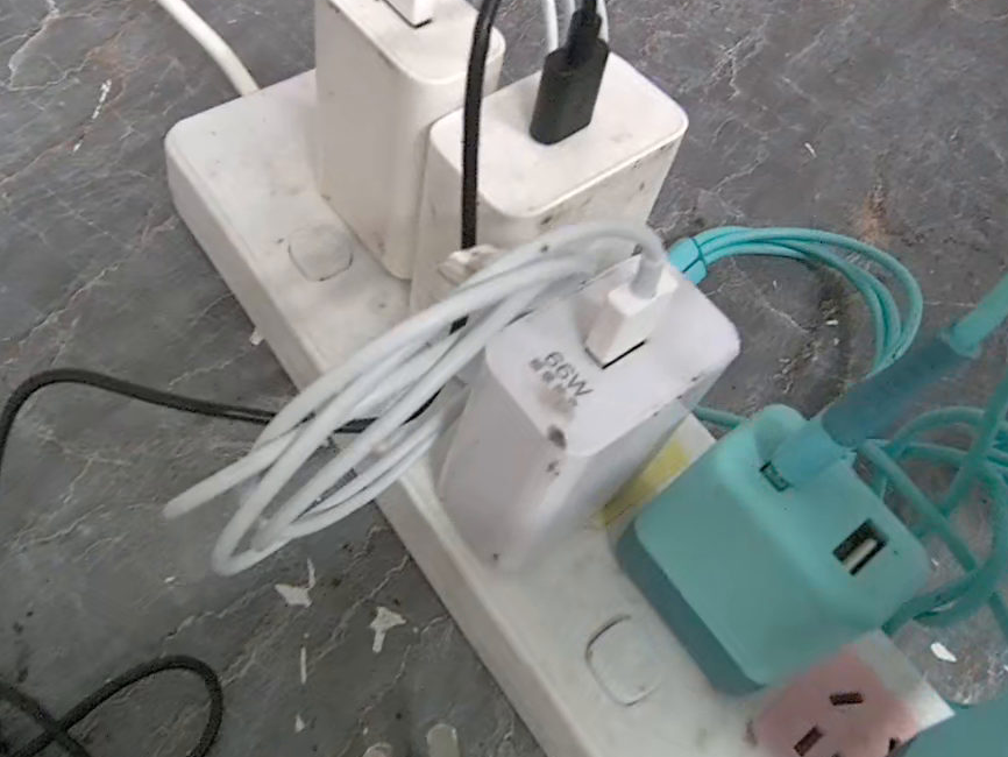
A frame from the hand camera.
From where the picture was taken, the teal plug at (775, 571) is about 14.5 centimeters away.
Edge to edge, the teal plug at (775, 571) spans 4.9 centimeters.
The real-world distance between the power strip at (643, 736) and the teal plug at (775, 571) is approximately 4.8 centimeters.
